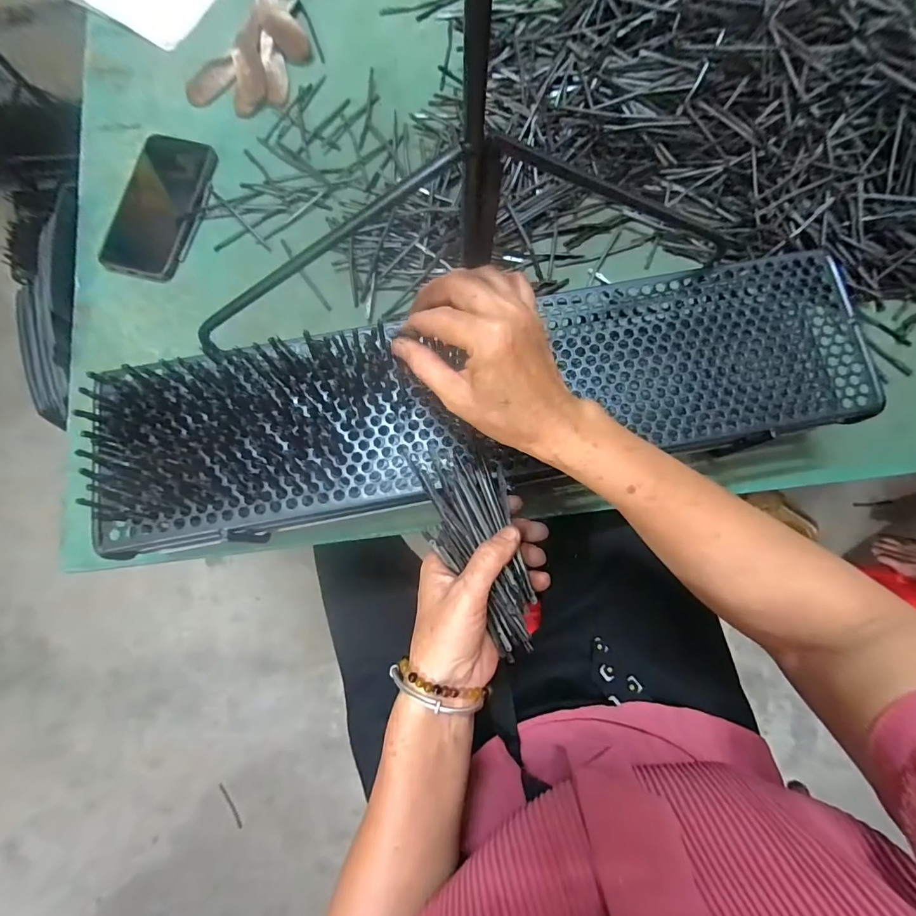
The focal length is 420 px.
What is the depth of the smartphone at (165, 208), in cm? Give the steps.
Edge pixels: (186, 140), (131, 276)
Actual size across the line of sight ≈ 15.8 cm
Size in pixels = √((186 − 131)² + (276 − 140)²) = 147 px
Depth = focal length × actual size ÷ size in pixels = 420 × 15.8 ÷ 147 = 45.1 cm
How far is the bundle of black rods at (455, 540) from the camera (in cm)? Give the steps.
Edge pixels: (450, 451), (509, 662)
Actual size across the line of sight ≈ 15.4 cm
Size in pixels = √((509 − 450)² + (662 − 451)²) = 219 px
Depth = focal length × actual size ÷ size in pixels = 420 × 15.4 ÷ 219 = 29.5 cm
